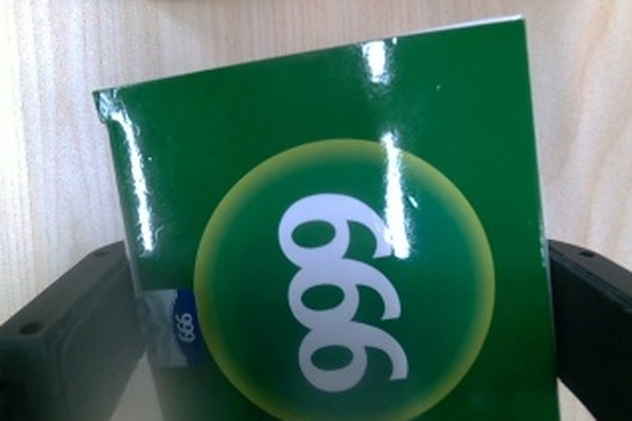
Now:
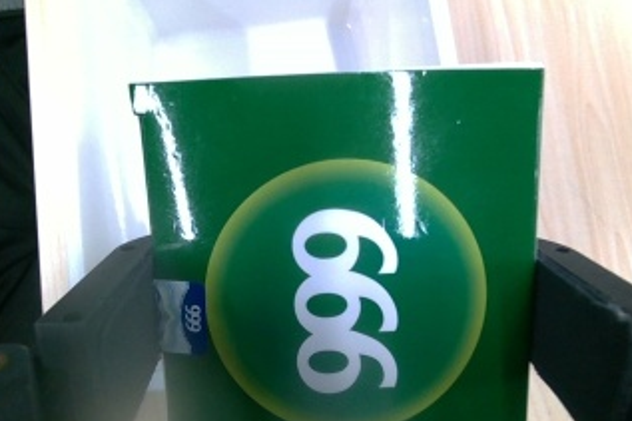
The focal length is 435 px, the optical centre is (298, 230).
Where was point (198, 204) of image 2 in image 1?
moved
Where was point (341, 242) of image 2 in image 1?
moved
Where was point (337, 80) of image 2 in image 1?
moved
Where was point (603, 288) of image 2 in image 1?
on the gripper
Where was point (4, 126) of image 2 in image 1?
out of view
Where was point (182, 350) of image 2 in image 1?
moved
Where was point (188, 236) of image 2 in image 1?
moved
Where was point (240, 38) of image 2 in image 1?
out of view
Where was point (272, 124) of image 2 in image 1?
moved
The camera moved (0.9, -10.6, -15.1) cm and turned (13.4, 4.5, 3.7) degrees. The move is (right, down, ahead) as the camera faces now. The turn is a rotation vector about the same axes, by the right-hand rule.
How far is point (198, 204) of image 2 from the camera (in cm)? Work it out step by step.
In image 1: it moved, so can't triangulate
Depth ≈ 8.1 cm
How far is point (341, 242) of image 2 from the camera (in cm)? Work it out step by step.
In image 1: it moved, so can't triangulate
Depth ≈ 8.0 cm
